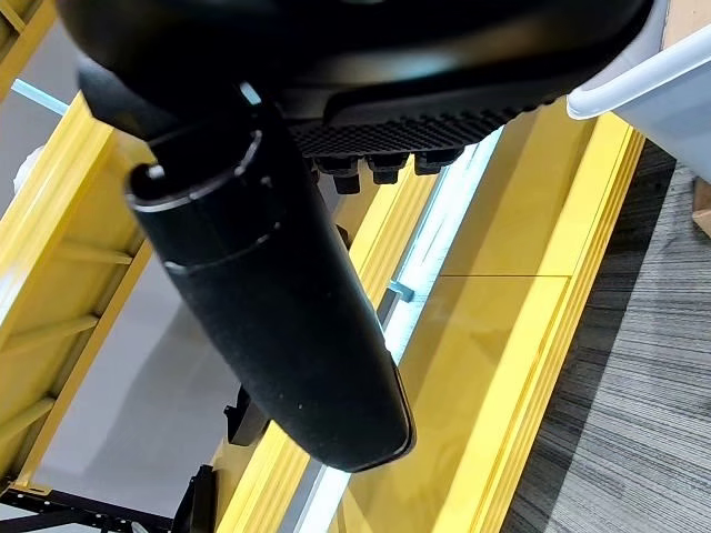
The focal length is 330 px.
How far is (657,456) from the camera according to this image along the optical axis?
553 mm

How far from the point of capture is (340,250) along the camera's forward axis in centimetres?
6.0

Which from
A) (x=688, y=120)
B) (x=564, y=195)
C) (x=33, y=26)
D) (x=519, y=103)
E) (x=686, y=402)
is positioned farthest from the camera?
(x=564, y=195)

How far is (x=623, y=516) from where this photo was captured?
1.814ft

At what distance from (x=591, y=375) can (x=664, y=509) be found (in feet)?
0.817

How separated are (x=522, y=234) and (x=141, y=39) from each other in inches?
34.07

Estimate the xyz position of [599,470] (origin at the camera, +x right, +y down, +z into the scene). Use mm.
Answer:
(453, 357, 618)

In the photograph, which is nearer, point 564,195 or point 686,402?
point 686,402

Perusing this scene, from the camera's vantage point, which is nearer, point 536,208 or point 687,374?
point 687,374

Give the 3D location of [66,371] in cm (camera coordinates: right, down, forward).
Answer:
(-61.6, 20.3, 72.0)

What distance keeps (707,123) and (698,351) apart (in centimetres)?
43.7

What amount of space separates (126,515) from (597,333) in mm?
1196

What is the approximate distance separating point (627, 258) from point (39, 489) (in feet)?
4.695

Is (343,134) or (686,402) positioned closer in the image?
(343,134)

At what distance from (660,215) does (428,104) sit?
951 millimetres

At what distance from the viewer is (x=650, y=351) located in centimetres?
63.5

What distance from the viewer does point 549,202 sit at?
76.1cm

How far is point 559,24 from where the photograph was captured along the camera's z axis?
0.040 metres

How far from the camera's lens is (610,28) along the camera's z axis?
0.041m

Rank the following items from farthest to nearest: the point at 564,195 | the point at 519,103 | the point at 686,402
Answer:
the point at 564,195
the point at 686,402
the point at 519,103

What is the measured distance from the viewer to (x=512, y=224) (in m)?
0.835

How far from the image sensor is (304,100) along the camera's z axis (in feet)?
0.158

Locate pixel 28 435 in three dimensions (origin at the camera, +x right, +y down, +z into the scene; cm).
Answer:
(-70.0, 34.2, 71.5)
